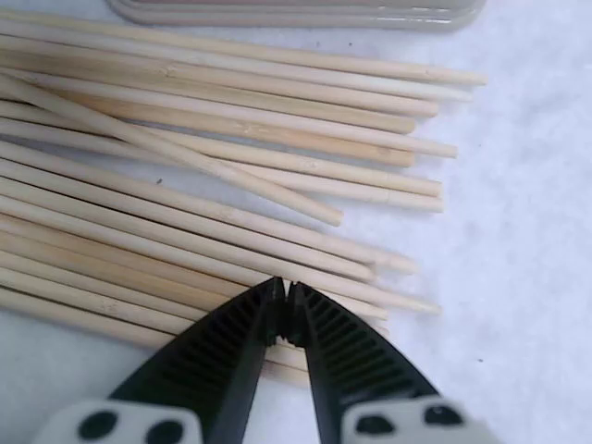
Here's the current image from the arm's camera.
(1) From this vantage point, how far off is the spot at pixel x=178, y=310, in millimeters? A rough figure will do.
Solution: about 151mm
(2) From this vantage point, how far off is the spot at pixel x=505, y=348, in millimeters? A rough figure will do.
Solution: about 162mm
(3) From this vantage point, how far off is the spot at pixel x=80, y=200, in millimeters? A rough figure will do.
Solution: about 153mm
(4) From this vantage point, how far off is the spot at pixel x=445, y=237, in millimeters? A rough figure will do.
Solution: about 165mm
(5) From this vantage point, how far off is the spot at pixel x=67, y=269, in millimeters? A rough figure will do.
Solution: about 151mm
